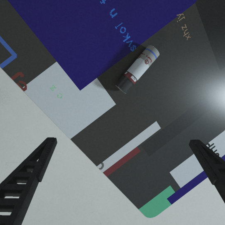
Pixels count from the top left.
> depth of pixel (217,199)
Reply in plain English.
Looks like 26.3 cm.
> depth of pixel (153,125) relative to pixel (121,50), how much more
Reply in plain English.
My estimate is 3.5 cm.
> Where along the depth axis is the battery at (137,69), counting from the camera? Reply in plain English.
The battery at (137,69) sits about 14.9 cm away.
> How far away from the viewer does pixel (54,66) sit? Reply in plain English.
Maybe 14.4 cm.
